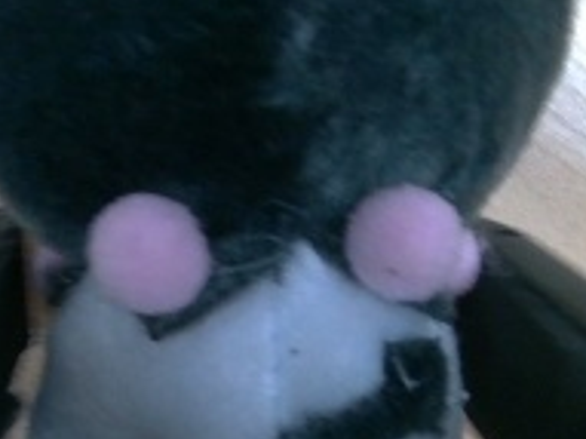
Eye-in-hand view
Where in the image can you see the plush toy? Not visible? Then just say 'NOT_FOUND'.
<243, 47>

